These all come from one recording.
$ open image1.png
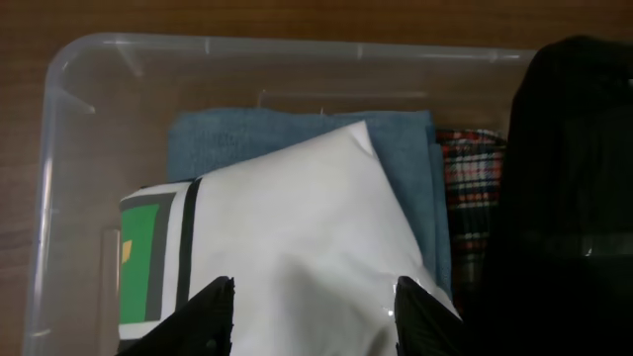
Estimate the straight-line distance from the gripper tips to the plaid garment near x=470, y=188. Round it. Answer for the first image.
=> Close to 18cm.
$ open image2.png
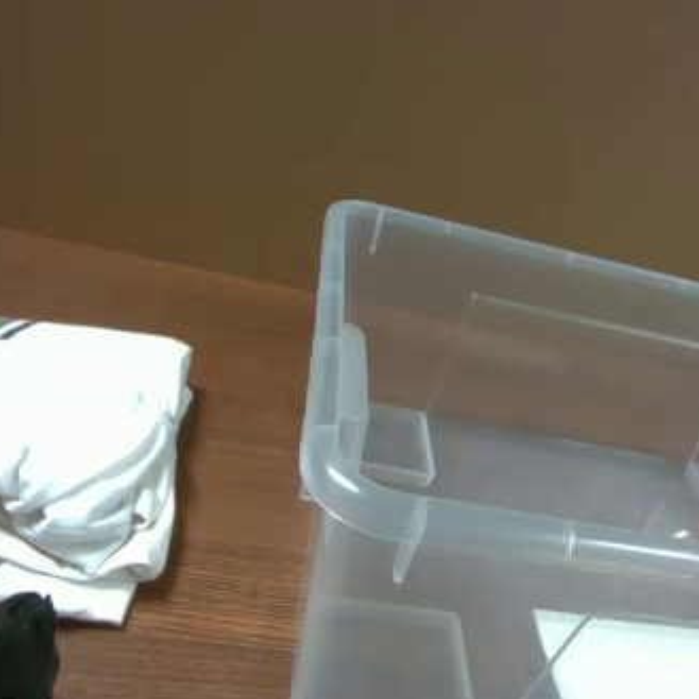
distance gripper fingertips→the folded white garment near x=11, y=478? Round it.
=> It measures 23cm.
